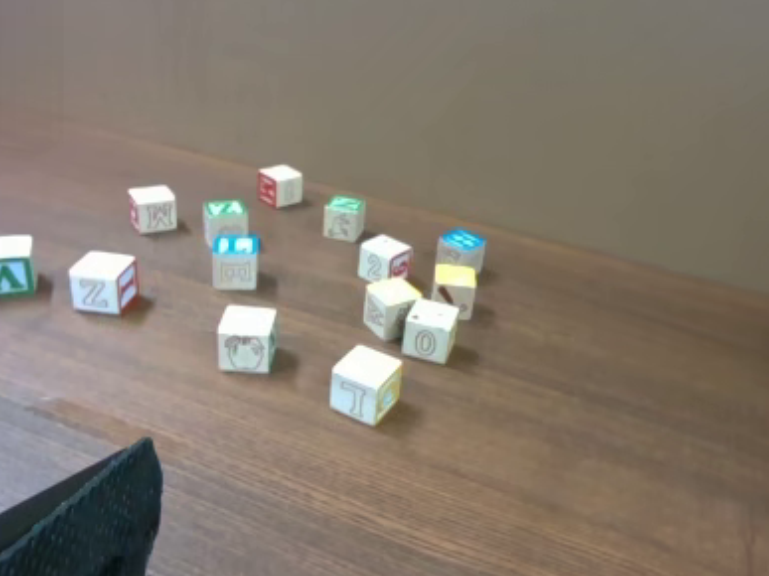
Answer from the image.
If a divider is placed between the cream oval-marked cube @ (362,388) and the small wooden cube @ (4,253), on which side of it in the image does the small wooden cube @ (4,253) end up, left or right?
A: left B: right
A
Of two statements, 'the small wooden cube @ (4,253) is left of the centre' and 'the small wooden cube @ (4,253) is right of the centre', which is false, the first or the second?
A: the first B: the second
B
